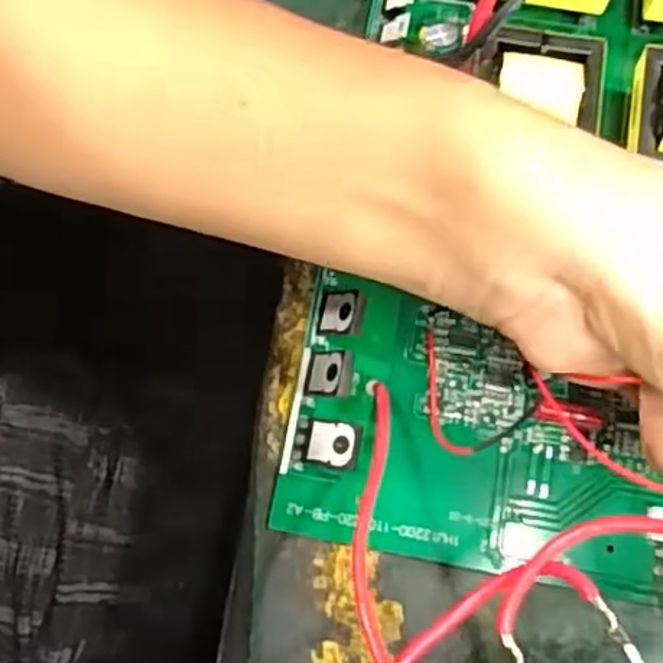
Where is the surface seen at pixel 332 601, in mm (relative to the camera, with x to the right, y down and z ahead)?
(1, 90, 293)

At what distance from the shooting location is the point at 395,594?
0.292 meters

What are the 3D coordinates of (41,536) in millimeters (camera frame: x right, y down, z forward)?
(-134, 94, 405)

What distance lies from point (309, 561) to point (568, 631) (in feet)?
0.287

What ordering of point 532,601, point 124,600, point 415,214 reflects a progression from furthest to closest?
point 124,600 > point 532,601 > point 415,214

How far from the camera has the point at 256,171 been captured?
9.39 inches

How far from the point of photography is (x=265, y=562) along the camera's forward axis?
29.6cm

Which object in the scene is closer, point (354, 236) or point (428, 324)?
point (354, 236)

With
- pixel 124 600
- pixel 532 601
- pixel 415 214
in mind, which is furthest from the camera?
pixel 124 600

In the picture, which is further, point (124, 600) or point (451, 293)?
point (124, 600)

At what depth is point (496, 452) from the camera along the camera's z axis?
0.978 feet

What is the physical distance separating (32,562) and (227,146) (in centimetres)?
24.9

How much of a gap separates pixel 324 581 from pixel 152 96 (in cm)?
16.7

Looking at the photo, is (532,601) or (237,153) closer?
(237,153)

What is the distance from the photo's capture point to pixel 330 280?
31.1 centimetres

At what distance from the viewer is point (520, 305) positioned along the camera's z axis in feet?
0.733

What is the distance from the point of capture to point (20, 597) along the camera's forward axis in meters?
0.405

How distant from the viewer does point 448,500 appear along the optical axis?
296mm

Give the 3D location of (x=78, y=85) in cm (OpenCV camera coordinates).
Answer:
(-7.3, -7.1, 24.7)

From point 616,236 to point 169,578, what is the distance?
11.35 inches

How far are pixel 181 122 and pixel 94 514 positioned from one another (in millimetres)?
227

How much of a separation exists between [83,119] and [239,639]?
0.174 metres

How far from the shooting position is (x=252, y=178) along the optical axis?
0.788ft
